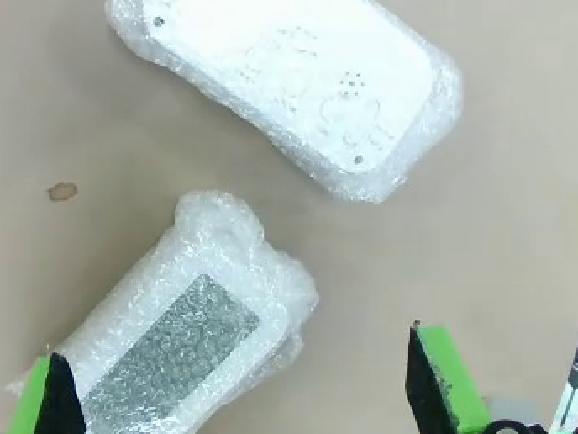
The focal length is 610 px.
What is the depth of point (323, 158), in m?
0.277
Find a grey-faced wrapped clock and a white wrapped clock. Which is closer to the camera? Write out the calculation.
Grey-faced wrapped clock: at (172, 354), depth: about 29.5 cm
White wrapped clock: at (281, 44), depth: about 26.3 cm
Compare the depths: 26.3 < 29.5
Answer: white wrapped clock
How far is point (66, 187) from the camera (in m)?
0.323
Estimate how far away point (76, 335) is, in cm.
31.6
